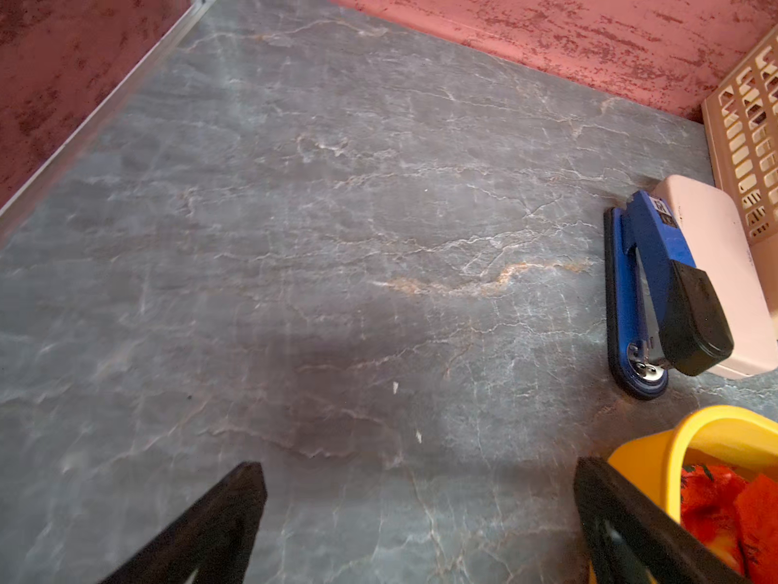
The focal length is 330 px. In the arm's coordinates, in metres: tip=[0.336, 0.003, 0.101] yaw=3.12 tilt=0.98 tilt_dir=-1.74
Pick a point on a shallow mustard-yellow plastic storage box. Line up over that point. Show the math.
Shallow mustard-yellow plastic storage box: at (723, 434)
Where the gripper would land: (384, 477)
Offset right in the image ≈ 0.169 m
Offset up in the image ≈ 0.017 m
Image right, in the arm's axes = (cos(yaw), sin(yaw)) = (cos(3.12), sin(3.12)) = (-1.000, 0.022)
Image up, in the arm's axes = (-sin(yaw), cos(yaw)) = (-0.022, -1.000)
Move = offset right × image right + offset up × image up = 0.169 × (-1.000, 0.022) + 0.017 × (-0.022, -1.000) = (-0.169, -0.013) m
Goal = tip + move = (0.336, 0.003) + (-0.169, -0.013) = (0.167, -0.010) m
Length of the move = √((-0.169)² + (-0.013)²) = 0.169 m
Already lined up (within 0.02 m)? 0.169 ≥ 0.02, so no
